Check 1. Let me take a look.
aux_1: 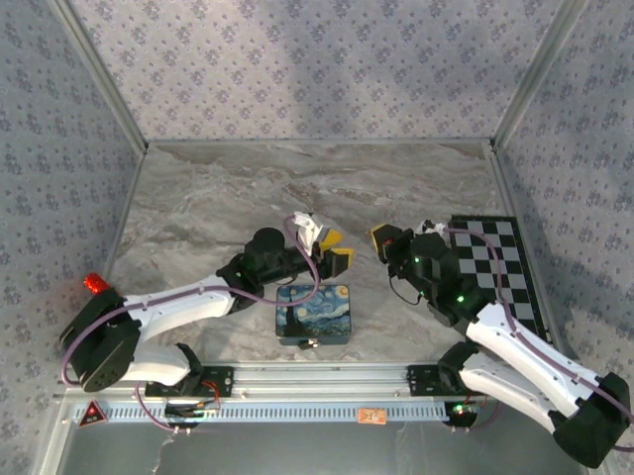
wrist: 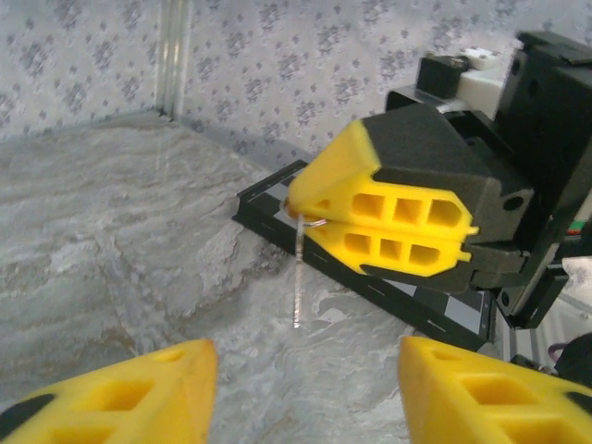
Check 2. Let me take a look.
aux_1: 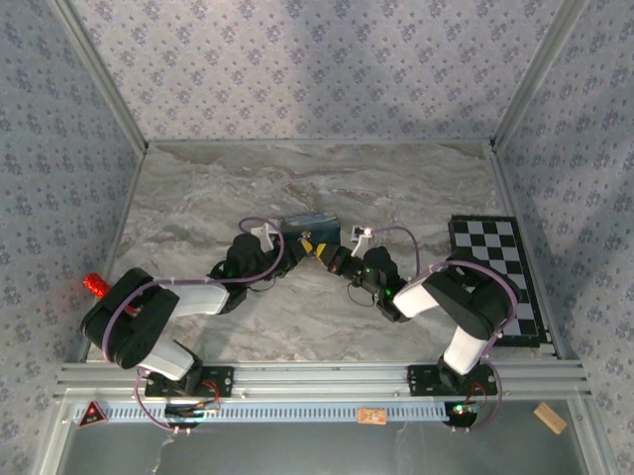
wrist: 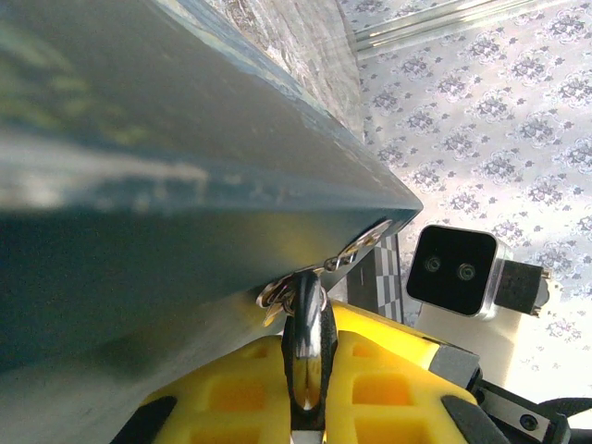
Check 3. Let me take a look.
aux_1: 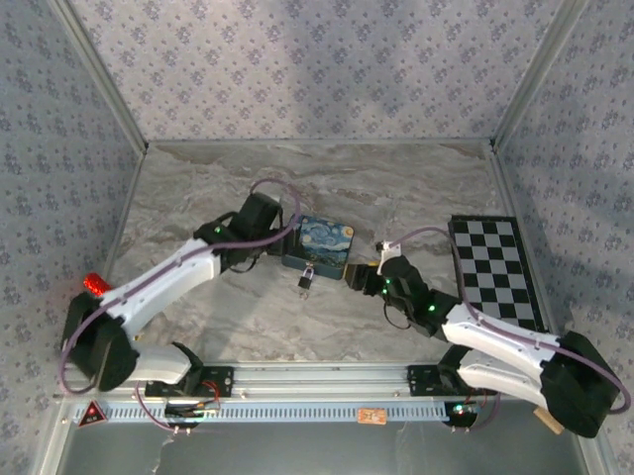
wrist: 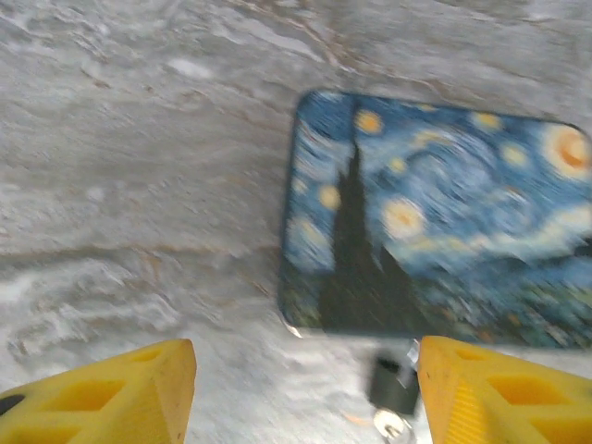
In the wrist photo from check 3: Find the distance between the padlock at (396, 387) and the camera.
9in
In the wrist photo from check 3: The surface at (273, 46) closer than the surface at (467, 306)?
nope
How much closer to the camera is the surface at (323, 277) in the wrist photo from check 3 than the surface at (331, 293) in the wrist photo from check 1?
11in
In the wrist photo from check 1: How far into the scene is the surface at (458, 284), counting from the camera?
5in
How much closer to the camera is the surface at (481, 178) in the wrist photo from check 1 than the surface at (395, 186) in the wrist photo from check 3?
3in
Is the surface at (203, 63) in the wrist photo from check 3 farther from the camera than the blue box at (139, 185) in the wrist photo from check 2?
yep
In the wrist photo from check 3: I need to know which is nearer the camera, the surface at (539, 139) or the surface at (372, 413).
the surface at (539, 139)
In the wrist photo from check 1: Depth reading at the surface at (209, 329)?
14in
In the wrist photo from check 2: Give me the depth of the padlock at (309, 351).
3in
